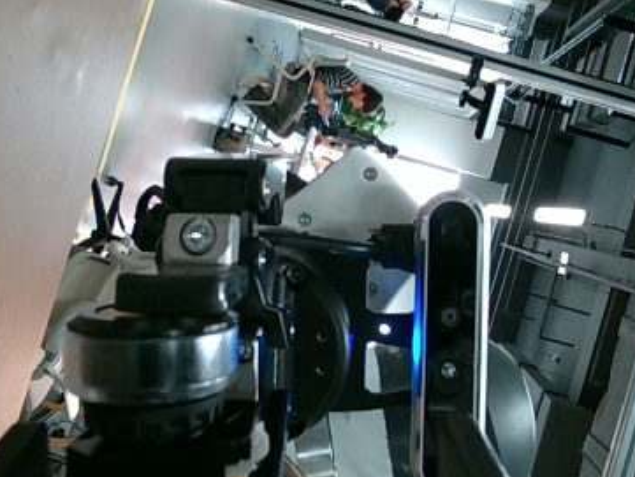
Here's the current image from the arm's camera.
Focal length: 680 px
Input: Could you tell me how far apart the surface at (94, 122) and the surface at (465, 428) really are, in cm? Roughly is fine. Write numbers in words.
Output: One hundred twenty-seven centimetres
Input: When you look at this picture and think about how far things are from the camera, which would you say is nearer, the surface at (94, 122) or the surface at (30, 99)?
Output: The surface at (30, 99)
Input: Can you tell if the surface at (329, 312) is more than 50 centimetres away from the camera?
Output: No
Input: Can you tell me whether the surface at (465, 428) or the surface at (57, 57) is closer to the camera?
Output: The surface at (465, 428)
